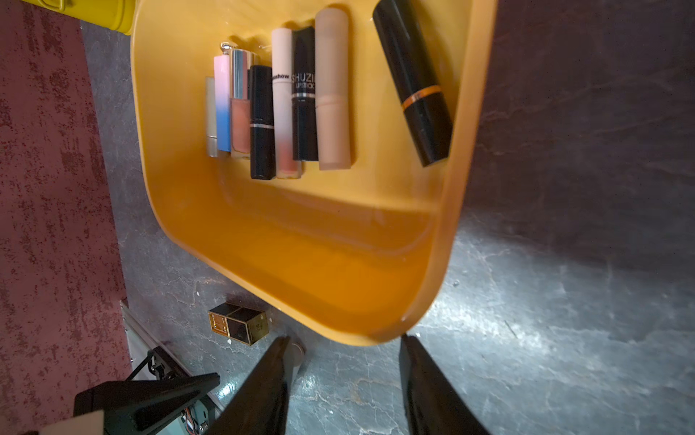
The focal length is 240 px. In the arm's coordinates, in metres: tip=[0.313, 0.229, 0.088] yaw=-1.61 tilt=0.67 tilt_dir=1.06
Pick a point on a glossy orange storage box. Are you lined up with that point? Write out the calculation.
Glossy orange storage box: pixel (339, 294)
Spot straight below the gripper: (358, 336)
Error right in the image ≈ -0.027 m
Error up in the image ≈ 0.000 m
Image right, in the arm's axes = (cos(yaw), sin(yaw)) = (cos(-1.61), sin(-1.61)) = (-0.039, -0.999)
Image up, in the arm's axes = (-sin(yaw), cos(yaw)) = (0.999, -0.039)
Move = error right × image right + error up × image up = -0.027 × (-0.039, -0.999) + 0.000 × (0.999, -0.039) = (0.001, 0.027) m
Target = tip + move = (0.313, 0.229) + (0.001, 0.027) = (0.314, 0.256) m
Length of the move = √(0.001² + 0.027²) = 0.027 m
Lined up (within 0.02 m)? 0.027 ≥ 0.02, so no
